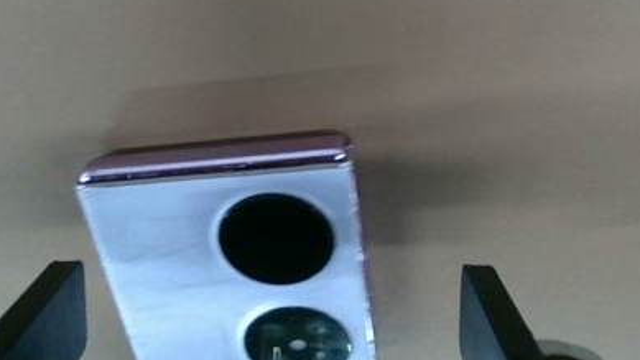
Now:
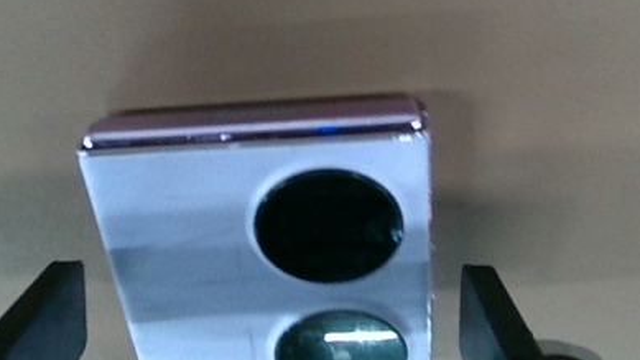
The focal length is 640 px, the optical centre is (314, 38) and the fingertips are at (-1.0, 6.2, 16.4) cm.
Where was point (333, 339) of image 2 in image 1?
[289, 330]
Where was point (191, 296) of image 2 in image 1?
[172, 298]
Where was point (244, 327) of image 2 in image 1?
[216, 323]
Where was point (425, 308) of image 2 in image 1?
[362, 304]
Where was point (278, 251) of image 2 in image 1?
[239, 259]
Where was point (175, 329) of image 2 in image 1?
[161, 325]
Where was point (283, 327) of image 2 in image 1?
[248, 322]
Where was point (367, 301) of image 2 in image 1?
[313, 299]
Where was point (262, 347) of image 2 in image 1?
[232, 339]
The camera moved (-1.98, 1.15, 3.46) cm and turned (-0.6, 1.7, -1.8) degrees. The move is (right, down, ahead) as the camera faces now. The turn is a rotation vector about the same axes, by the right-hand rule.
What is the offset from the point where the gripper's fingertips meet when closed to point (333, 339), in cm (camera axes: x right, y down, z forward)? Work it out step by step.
Match in image 1: (289, 330)
Lens distortion: small
Corrected for the turn = (289, 330) rotated by (0.6, -1.7, 1.8) degrees = (261, 321)
Shift in x = 261 - 333 = -72 px
Pixels from centre = 261 - 314 = -53 px
Depth = (focal length · move right - pixels from centre · move ahead) / shift = (640 · (-1.98) - (-53) · 3.46) / (-72) = (-1267.2 - (-183.38)) / (-72) = -1083.82 / (-72) = 15.1 cm
Right of the camera = (x - centre x) · depth / focal length = (333 - 314) · 15.1 / 640 = 0.4 cm
Down from the camera = (y - centre y) · depth / focal length = (339 - 38) · 15.1 / 640 = 7.1 cm
From the fingertips = (right, down, depth) - fingertips = (0.4, 7.1, 15.1) - (-1.0, 6.2, 16.4) = (1.4, 0.9, -1.3) cm
If I closed now, would that point be between the fingertips? yes
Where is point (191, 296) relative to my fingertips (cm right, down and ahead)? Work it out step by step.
Match in image 1: (172, 298)
Lens distortion: small
Corrected for the turn = (172, 298) rotated by (0.6, -1.7, 1.8) degrees = (145, 287)
Shift in x = 145 - 191 = -46 px
Pixels from centre = 145 - 314 = -169 px
Depth = (focal length · move right - pixels from centre · move ahead) / shift = (640 · (-1.98) - (-169) · 3.46) / (-46) = (-1267.2 - (-584.74)) / (-46) = -682.46 / (-46) = 14.8 cm
Right of the camera = (x - centre x) · depth / focal length = (191 - 314) · 14.8 / 640 = -2.8 cm
Down from the camera = (y - centre y) · depth / focal length = (296 - 38) · 14.8 / 640 = 6.0 cm
From the fingertips = (right, down, depth) - fingertips = (-2.8, 6.0, 14.8) - (-1.0, 6.2, 16.4) = (-1.8, -0.2, -1.6) cm
If I closed now, would that point be between the fingertips? yes
